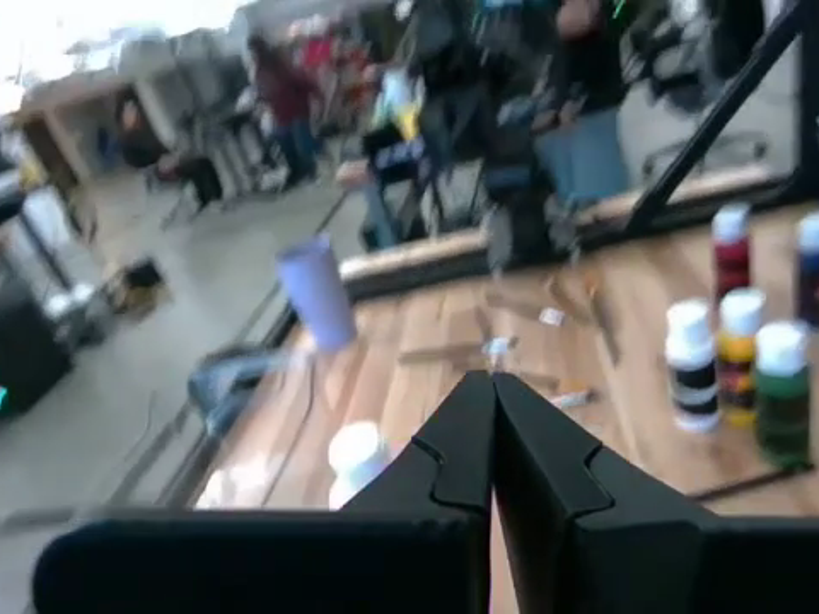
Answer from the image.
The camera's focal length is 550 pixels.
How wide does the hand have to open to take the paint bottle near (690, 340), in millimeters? about 30 mm
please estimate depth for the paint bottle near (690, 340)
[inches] about 15.4 in
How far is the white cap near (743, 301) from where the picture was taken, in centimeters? about 38.5 cm
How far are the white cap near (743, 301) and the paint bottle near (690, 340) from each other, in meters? about 0.045 m
